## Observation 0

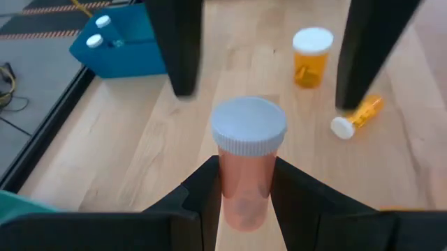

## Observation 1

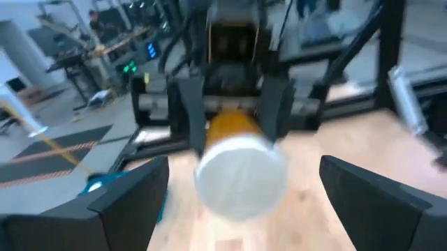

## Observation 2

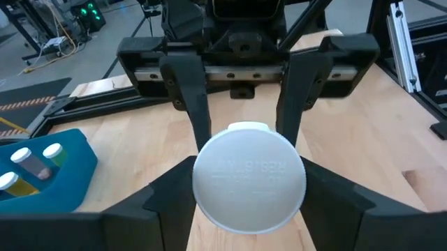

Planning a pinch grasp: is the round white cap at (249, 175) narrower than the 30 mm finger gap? No.
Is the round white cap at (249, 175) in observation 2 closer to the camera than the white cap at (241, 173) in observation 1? Yes.
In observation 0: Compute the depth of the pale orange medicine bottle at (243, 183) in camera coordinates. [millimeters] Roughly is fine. 87
